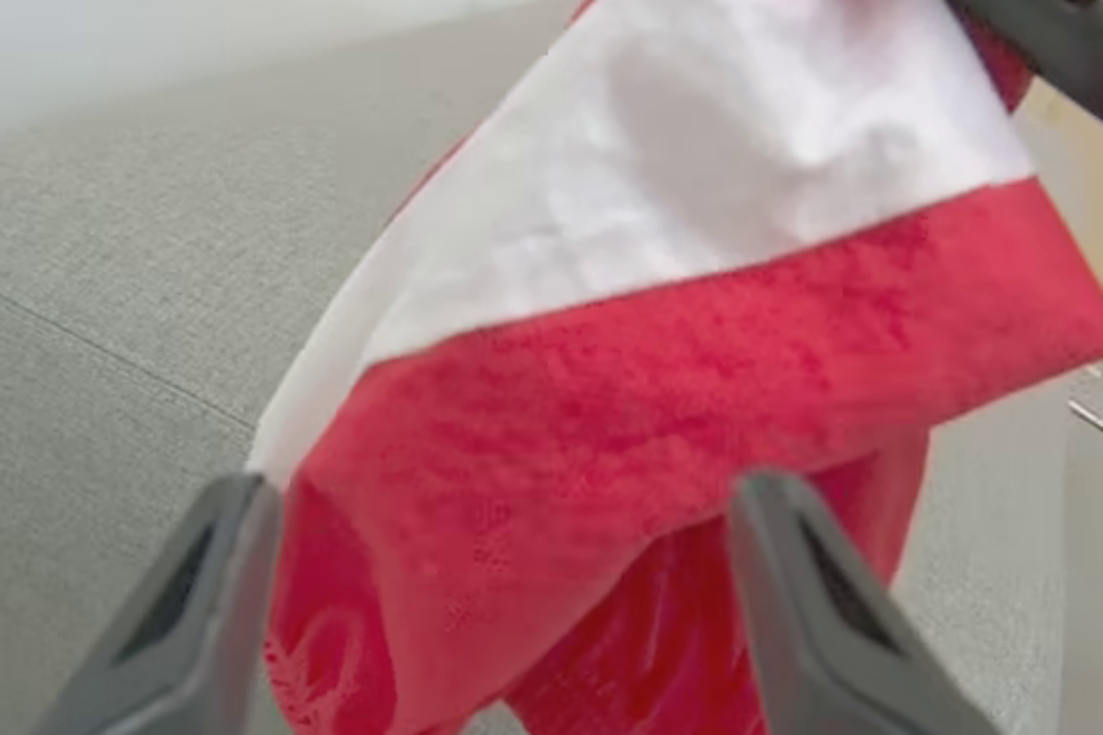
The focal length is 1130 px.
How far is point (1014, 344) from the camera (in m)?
0.150
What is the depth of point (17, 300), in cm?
44.6
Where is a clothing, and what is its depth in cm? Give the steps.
Location: (724, 268)
Edge pixels: (567, 33), (1079, 365)
Size in pixels = sqrt((1079 - 567)^2 + (365 - 33)^2) = 610 px
Physical size: about 8.3 cm
Depth = focal length * physical size / size in pixels = 1130 * 8.3 / 610 = 15.4 cm
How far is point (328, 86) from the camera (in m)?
0.626
